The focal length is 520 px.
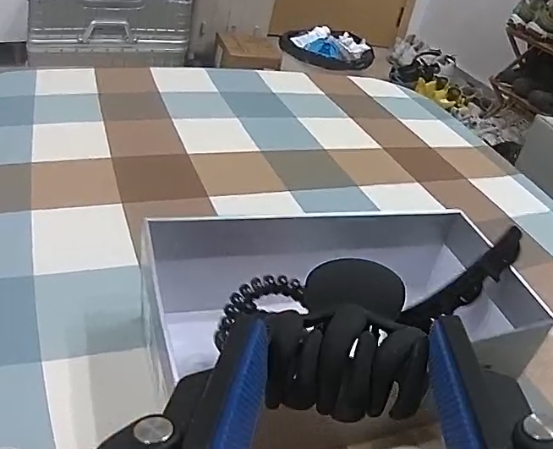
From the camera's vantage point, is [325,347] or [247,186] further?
[247,186]

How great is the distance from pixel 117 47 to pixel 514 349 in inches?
54.32

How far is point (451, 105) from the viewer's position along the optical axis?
1671mm

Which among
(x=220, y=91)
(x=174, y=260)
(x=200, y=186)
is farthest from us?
(x=220, y=91)

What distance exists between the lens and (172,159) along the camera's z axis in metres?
0.41

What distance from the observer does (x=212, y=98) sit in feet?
1.70

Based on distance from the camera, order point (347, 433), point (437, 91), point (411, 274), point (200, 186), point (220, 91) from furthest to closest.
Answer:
point (437, 91)
point (220, 91)
point (200, 186)
point (411, 274)
point (347, 433)

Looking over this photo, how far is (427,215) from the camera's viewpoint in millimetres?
287

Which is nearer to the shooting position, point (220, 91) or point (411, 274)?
point (411, 274)

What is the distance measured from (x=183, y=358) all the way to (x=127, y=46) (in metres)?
1.31

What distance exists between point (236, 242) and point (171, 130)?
222 millimetres

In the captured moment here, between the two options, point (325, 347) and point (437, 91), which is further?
point (437, 91)

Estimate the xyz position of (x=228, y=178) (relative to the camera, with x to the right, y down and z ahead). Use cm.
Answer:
(-3.7, -3.5, 39.9)

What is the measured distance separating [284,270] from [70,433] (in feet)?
0.46

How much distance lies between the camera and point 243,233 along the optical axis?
10.00 inches

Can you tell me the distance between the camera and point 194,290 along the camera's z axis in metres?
0.27

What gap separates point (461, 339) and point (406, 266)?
20.7 centimetres

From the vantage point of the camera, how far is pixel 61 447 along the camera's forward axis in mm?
198

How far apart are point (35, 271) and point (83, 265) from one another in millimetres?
30

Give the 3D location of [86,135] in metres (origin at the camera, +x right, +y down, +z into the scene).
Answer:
(-0.159, -0.072, 0.410)

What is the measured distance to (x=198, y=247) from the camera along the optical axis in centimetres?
25.0

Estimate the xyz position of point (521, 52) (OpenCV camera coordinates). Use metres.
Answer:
(0.936, -0.668, 1.780)

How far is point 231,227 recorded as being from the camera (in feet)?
0.82
